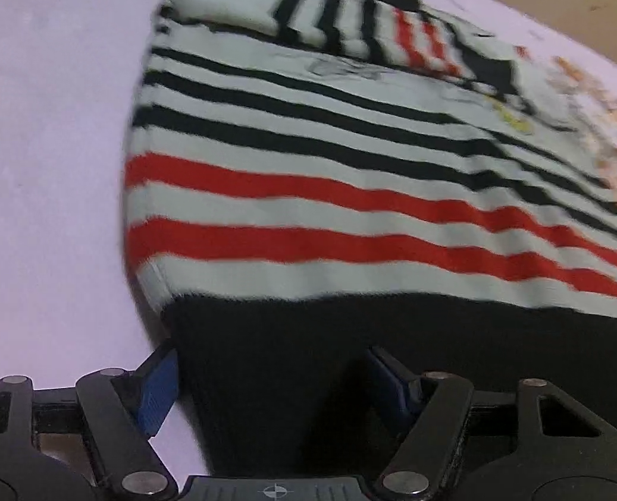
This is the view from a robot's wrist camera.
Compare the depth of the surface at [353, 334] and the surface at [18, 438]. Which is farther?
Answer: the surface at [353, 334]
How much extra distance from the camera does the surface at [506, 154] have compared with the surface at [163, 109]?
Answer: about 4.1 inches
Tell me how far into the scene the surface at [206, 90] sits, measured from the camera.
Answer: about 9.0 inches
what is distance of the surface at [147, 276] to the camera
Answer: about 6.1 inches
